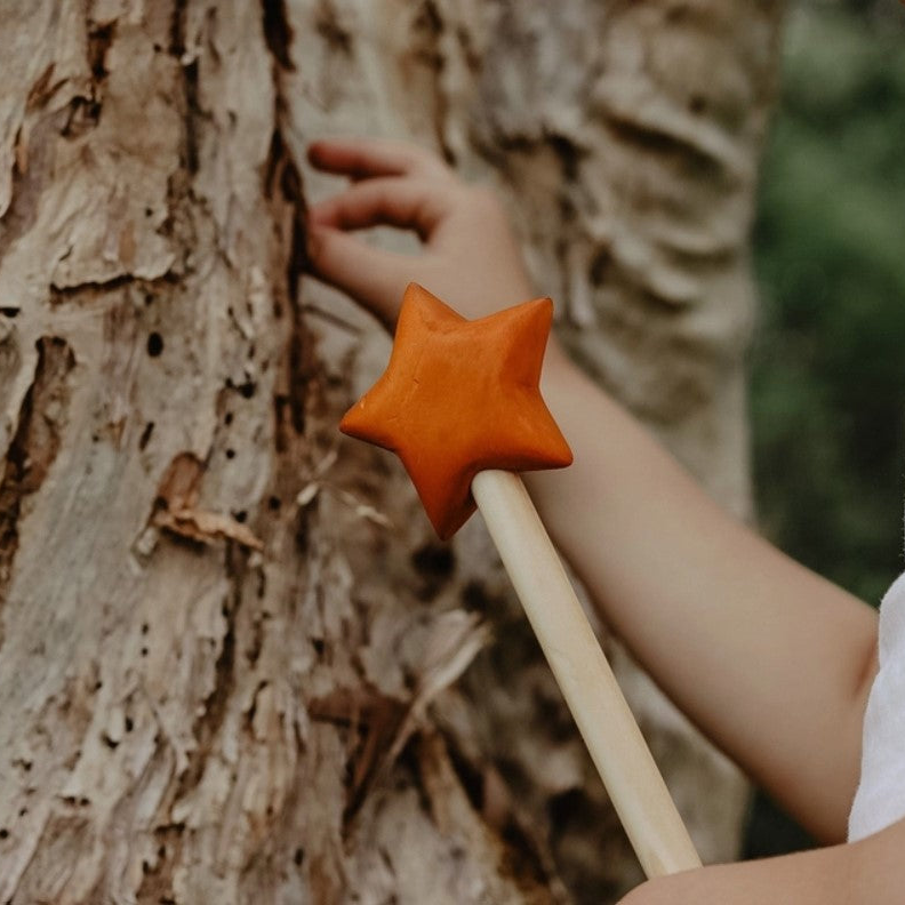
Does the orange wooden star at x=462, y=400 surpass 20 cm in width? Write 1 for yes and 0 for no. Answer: 0
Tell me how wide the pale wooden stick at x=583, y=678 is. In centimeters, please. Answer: 1.4 cm
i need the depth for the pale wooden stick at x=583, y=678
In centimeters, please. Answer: 60.4 cm
